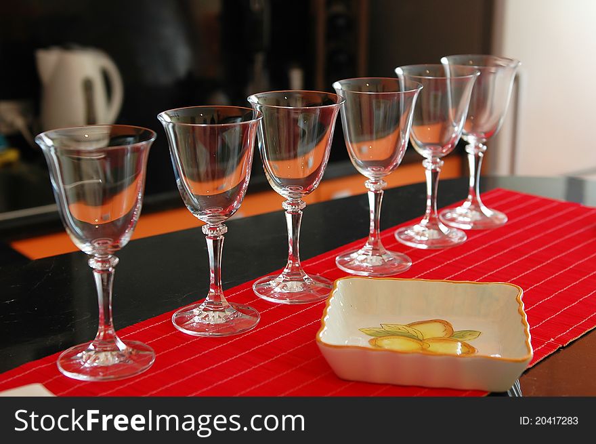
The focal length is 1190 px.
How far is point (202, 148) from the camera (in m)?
0.985
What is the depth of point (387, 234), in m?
1.332
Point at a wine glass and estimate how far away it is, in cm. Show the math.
Position in the image: (100, 228)
Edges: (94, 127), (106, 379)
Apparent size = sqrt((106 - 94)^2 + (379 - 127)^2) = 252 px
Actual size ≈ 19.9 cm
Distance = focal length * actual size / apparent size = 1190 * 19.9 / 252 = 94.0 cm
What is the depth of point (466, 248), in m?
1.273
